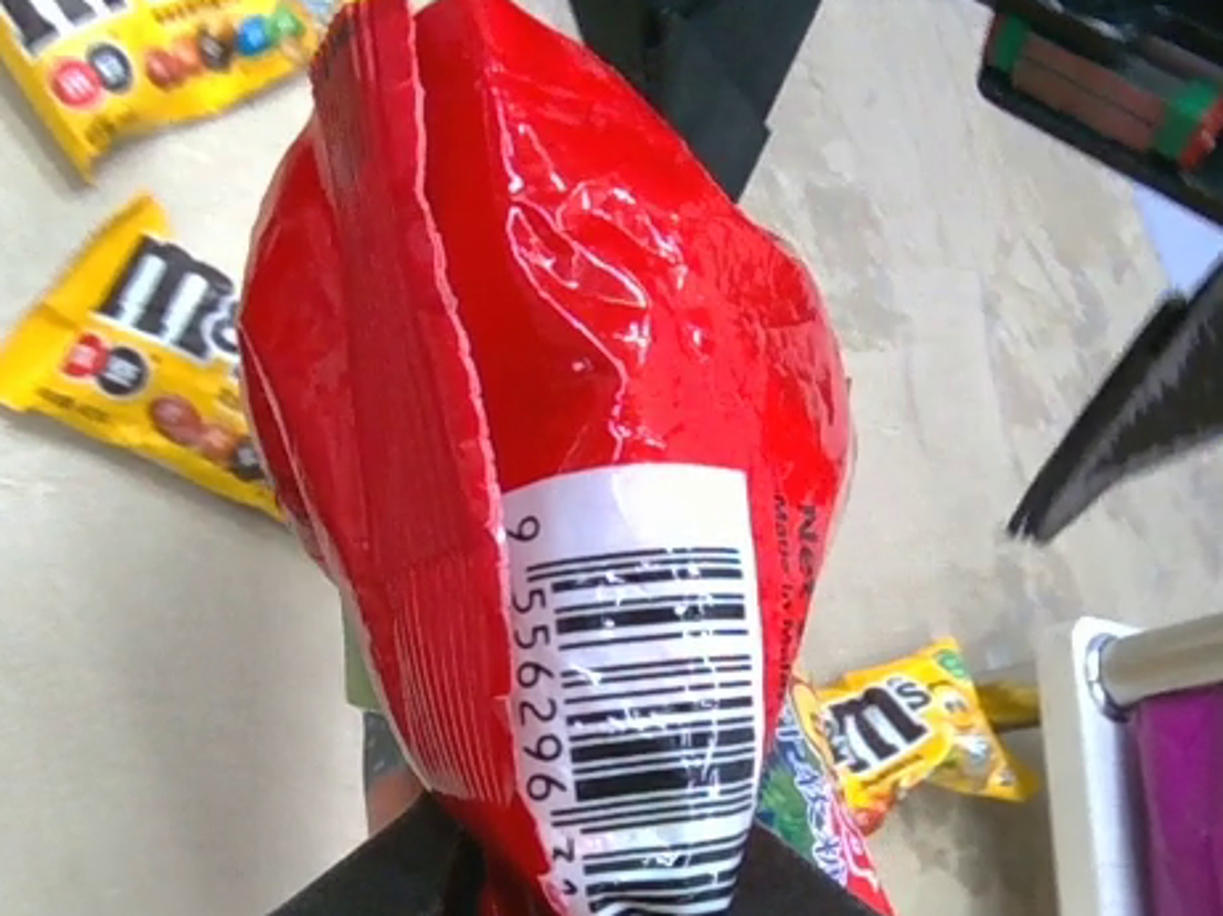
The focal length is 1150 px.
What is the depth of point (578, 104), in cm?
9.6
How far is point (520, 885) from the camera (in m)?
0.09
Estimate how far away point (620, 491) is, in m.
0.08
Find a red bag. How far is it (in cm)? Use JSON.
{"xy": [543, 369], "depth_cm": 8.6}
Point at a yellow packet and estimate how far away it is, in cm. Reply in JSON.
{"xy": [115, 361], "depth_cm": 28.1}
